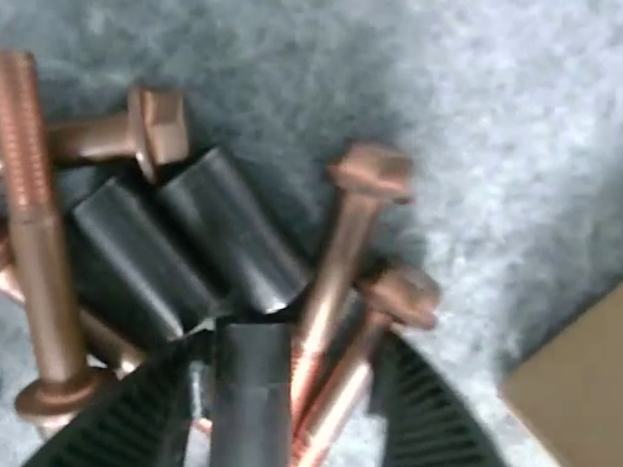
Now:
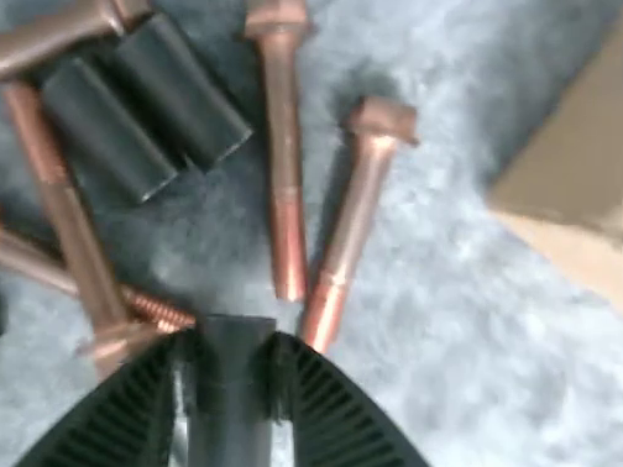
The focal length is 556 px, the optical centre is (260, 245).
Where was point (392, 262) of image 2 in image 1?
hidden
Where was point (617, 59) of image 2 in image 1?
out of view
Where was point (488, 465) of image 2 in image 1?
out of view
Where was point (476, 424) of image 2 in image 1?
out of view
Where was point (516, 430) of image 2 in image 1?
out of view
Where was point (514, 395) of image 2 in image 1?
out of view
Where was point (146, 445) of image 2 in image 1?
on the gripper
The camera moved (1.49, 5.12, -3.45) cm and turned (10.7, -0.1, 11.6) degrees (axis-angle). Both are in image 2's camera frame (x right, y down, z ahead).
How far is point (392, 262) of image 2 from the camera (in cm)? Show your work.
In image 1: hidden, so can't triangulate
Depth by eye ≈ 14.8 cm
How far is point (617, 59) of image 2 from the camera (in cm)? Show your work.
In image 1: out of view, so can't triangulate
Depth by eye ≈ 13.6 cm
